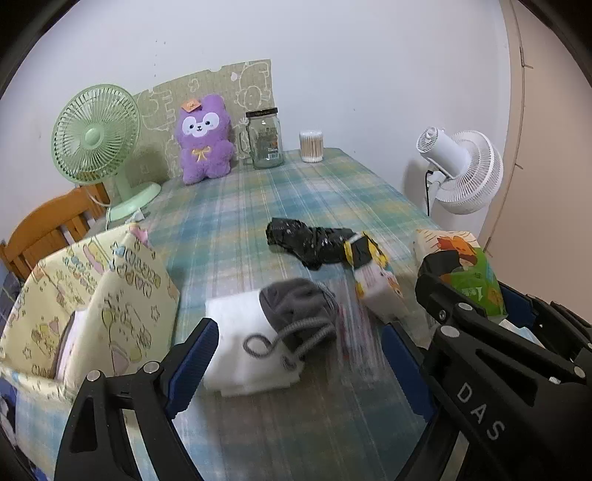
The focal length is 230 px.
Input: What distance separates the point at 349,401 from the camera, in mm?
Output: The point at 349,401 sits about 137mm away.
Input: How far does the point at 376,207 lie from the point of view of this shot, in mm?
Output: Somewhere near 326mm.
Input: How far does the point at 209,400 sit from the point at 349,401, in mm?
Output: It's about 105mm.
Input: What's the range from the camera to the point at 184,292, in mm?
Output: It's 227mm away.
Input: Is it the case that the point at 410,215 lies farther from the camera than the point at 209,400?
Output: Yes.
Input: From the camera, how far is the point at 322,437, in mm?
Output: Estimated at 118mm.
Input: The point at 376,207 from the point at 413,382, distance, in mm?
Output: 297mm
